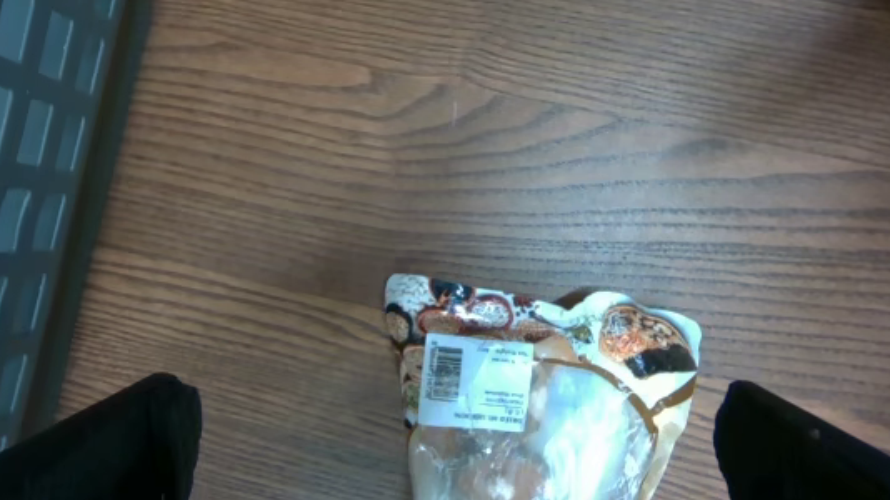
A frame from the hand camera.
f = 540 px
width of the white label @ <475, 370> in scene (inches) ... 1.9
